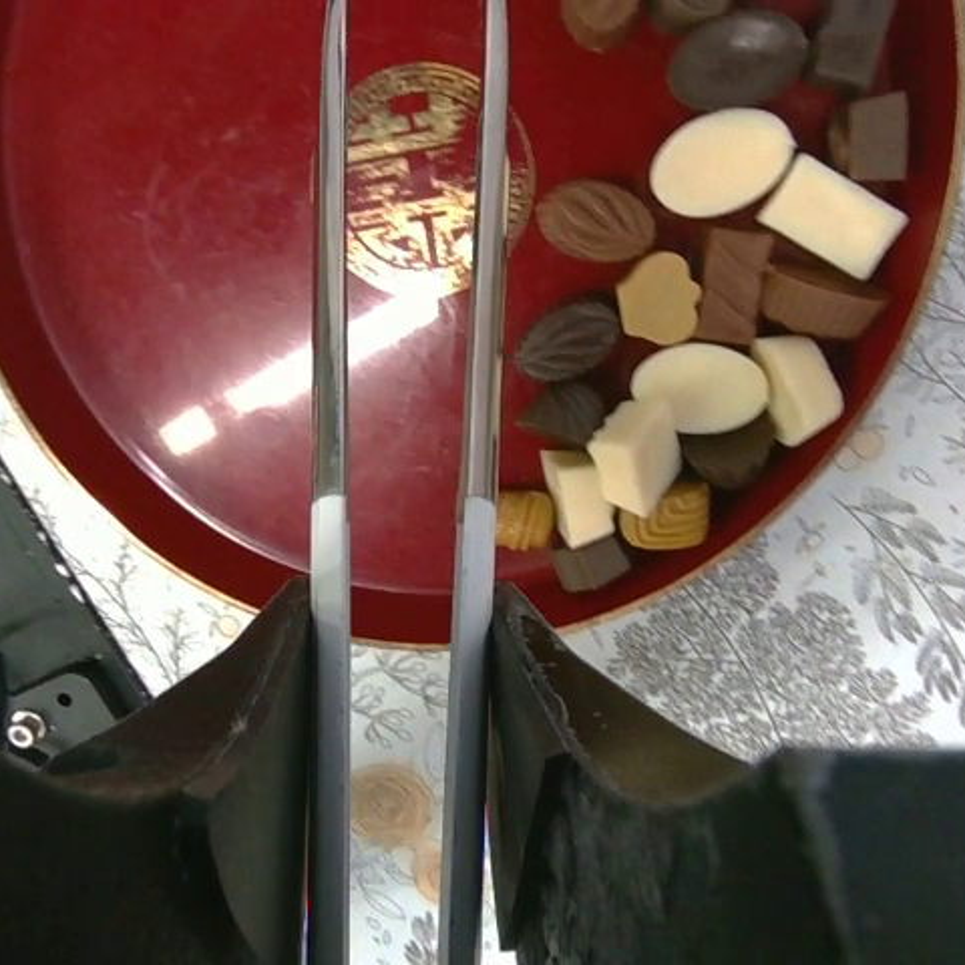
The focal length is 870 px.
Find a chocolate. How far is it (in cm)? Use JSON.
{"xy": [740, 59], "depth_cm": 24.0}
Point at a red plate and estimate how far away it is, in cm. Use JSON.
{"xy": [125, 109], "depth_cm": 28.0}
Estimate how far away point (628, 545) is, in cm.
28.4
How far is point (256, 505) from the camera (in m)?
0.314
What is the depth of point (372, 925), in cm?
36.6
